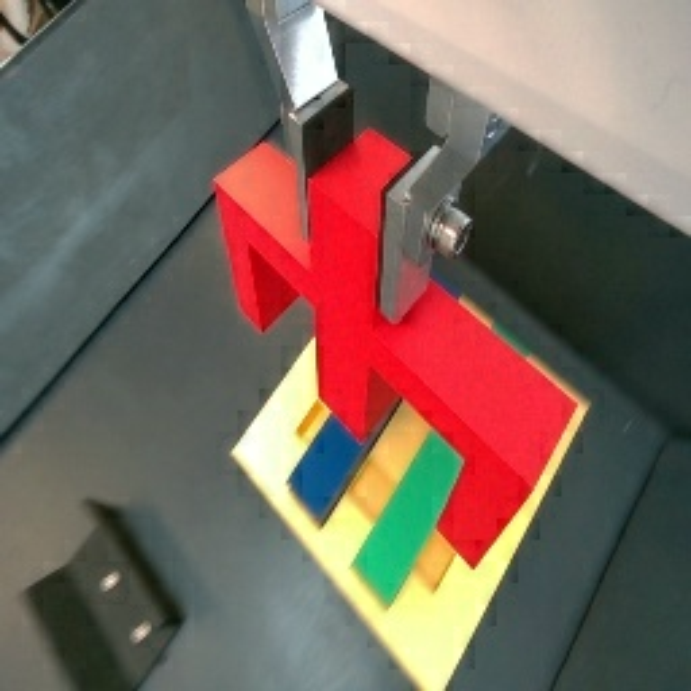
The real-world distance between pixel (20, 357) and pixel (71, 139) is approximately 193 millimeters.
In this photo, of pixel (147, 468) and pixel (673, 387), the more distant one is pixel (147, 468).
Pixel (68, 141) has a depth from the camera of 470 millimeters.
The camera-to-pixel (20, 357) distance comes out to 465 millimeters.
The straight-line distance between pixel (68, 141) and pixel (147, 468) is 290 millimeters.
